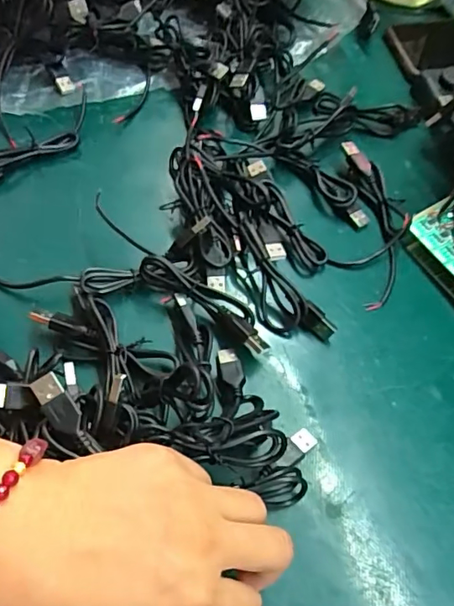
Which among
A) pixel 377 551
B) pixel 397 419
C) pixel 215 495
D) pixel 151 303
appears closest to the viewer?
pixel 215 495

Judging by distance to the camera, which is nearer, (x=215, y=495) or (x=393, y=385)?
(x=215, y=495)

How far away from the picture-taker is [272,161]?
0.422 m

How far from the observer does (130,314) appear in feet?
1.151

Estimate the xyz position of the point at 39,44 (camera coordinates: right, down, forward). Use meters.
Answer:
(-0.156, -0.212, 0.442)

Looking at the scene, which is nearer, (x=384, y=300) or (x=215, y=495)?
(x=215, y=495)

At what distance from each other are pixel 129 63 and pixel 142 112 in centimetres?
5.6

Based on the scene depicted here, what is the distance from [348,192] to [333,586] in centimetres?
27.2

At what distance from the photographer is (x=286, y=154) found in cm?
42.4

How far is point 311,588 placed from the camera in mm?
262

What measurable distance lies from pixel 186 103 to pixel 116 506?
0.357 m

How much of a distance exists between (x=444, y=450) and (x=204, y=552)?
180 millimetres

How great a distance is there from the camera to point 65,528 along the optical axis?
0.595 feet

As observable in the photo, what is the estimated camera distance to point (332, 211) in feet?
1.324

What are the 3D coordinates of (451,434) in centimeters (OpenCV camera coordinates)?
(13.6, 8.1, 31.3)

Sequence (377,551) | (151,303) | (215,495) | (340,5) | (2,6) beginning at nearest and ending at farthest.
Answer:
(215,495), (377,551), (151,303), (2,6), (340,5)

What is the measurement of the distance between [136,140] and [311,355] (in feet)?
0.760

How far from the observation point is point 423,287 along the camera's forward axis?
1.242 feet

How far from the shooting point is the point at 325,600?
0.260 meters

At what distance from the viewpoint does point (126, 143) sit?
42.9cm

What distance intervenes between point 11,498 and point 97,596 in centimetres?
4.7

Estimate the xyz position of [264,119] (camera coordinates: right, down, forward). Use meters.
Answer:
(0.031, -0.150, 0.444)

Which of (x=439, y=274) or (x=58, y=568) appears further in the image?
(x=439, y=274)
